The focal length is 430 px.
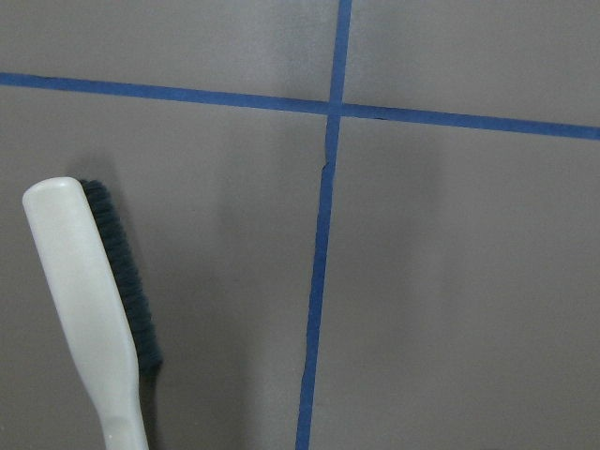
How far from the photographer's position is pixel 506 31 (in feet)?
1.121

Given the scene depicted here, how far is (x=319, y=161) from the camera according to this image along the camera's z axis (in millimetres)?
337

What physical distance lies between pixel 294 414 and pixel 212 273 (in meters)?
0.124

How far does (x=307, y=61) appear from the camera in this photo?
34.1 centimetres

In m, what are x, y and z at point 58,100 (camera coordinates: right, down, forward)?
(-0.191, -0.097, 0.340)

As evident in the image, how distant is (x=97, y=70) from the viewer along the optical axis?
0.341 meters

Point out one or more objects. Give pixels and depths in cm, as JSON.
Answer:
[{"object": "brush", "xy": [88, 301], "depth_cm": 28.7}]

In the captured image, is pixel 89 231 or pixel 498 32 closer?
pixel 89 231

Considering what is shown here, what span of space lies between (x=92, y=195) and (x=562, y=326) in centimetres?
37.5

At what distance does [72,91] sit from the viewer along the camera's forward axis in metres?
0.341

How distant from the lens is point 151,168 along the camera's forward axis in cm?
33.7

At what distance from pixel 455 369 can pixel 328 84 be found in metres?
0.240

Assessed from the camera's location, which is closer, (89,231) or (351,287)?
(89,231)

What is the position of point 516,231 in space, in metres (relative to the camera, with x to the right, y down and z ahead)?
(0.166, 0.006, 0.335)

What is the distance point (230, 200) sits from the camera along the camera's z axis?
1.102 feet

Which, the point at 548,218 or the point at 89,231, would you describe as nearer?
the point at 89,231

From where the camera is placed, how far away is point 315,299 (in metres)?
0.333

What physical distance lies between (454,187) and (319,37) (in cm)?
15.9
